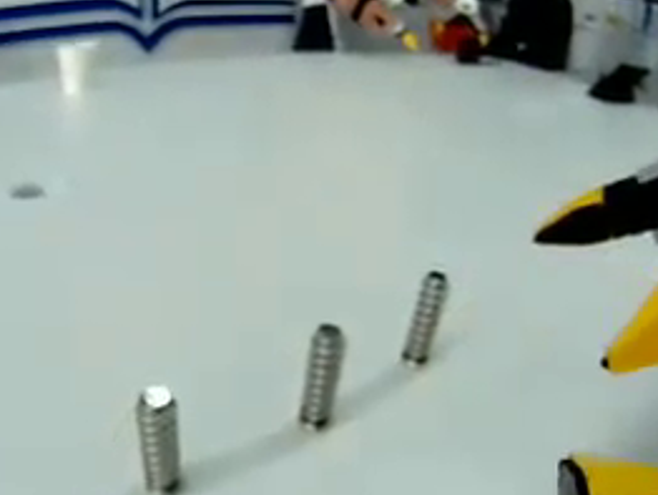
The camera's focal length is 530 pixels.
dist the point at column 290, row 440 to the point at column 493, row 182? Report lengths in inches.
17.3 in.

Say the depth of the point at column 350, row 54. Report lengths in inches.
55.6 in.

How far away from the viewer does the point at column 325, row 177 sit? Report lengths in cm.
55.0 cm.

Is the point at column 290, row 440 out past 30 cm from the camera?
No.

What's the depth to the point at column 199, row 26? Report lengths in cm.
229.6 cm.

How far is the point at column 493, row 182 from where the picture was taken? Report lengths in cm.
59.3 cm.

